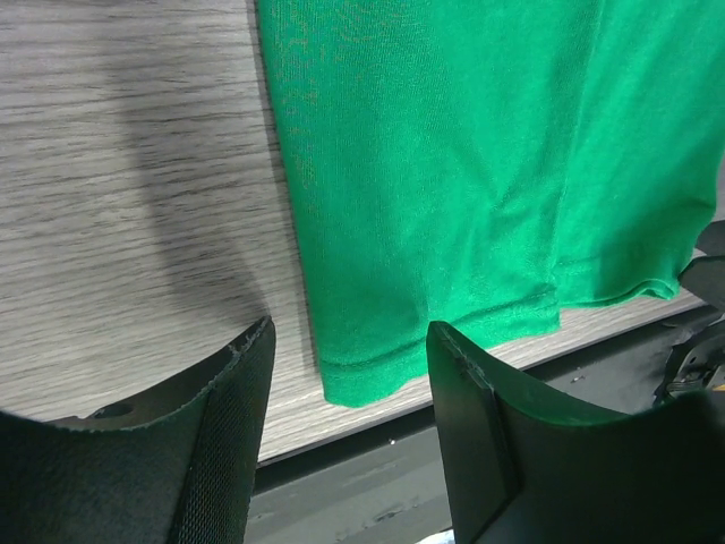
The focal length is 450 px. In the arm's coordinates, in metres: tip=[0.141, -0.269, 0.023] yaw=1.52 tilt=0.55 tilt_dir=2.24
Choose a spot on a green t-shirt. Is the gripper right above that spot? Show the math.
Green t-shirt: at (453, 147)
Going straight down, the gripper lands at: (350, 325)
Error right in the picture ~ 0.037 m
Error up in the picture ~ 0.055 m
Picture right, in the arm's axes = (cos(yaw), sin(yaw)) = (cos(1.52), sin(1.52)) = (0.051, 0.999)
Picture up, in the arm's axes = (-sin(yaw), cos(yaw)) = (-0.999, 0.051)
Move = error right * picture right + error up * picture up = 0.037 * (0.051, 0.999) + 0.055 * (-0.999, 0.051) = (-0.053, 0.040) m
Goal = tip + move = (0.141, -0.269) + (-0.053, 0.040) = (0.088, -0.229) m
Length of the move = sqrt((-0.053)**2 + 0.040**2) = 0.066 m
Lined up (within 0.02 m)? 0.066 >= 0.02, so no
